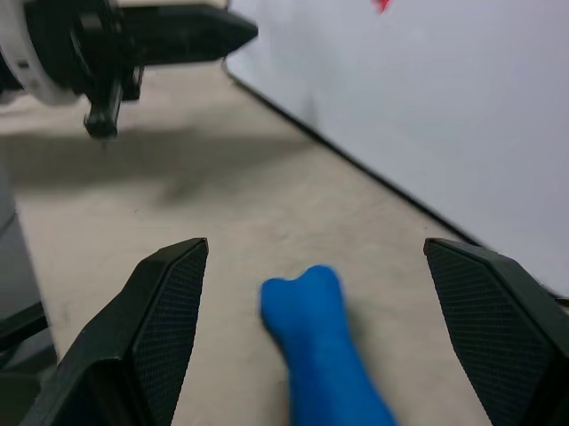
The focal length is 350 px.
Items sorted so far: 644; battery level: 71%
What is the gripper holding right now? Nothing, its fingers are open.
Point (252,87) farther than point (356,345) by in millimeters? roughly 153 mm
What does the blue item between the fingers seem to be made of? It seems to be made of soft fabric.
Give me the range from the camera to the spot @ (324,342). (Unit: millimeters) roughly 130 mm
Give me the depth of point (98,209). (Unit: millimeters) roughly 207 mm
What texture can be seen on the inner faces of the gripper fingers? They have fine ridges running across them.
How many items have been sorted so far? So far, 644 items have been sorted.
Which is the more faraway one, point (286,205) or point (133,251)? point (286,205)
